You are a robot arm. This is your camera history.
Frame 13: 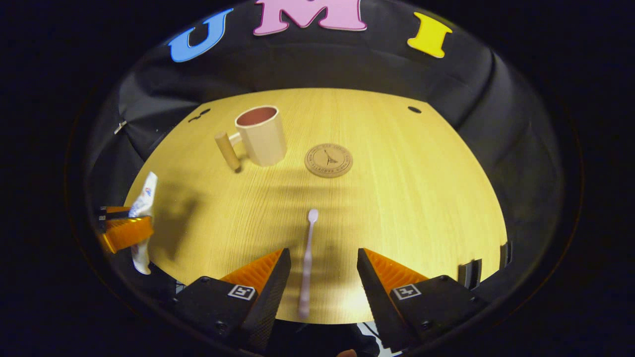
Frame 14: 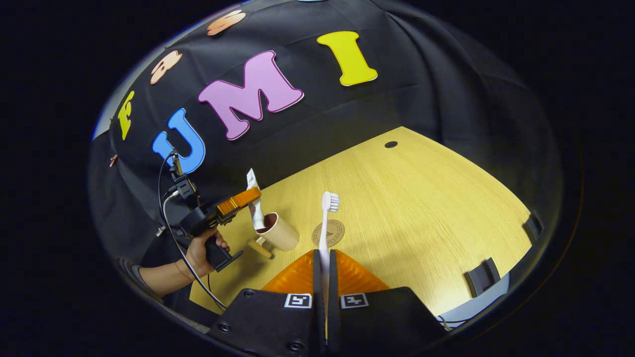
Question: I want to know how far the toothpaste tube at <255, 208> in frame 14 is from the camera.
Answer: Approximately 0.336 m.

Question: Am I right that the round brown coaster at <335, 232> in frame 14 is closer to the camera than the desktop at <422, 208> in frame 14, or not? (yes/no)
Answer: No.

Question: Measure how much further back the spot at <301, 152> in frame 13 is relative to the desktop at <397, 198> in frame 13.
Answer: By about 0.060 m.

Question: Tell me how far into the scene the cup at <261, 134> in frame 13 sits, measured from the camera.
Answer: Close to 0.226 m.

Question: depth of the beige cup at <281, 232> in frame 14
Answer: Maybe 0.356 m.

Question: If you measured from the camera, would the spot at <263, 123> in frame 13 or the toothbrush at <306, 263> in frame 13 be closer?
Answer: The toothbrush at <306, 263> in frame 13 is closest.

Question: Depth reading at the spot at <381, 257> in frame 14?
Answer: It's 0.262 m away.

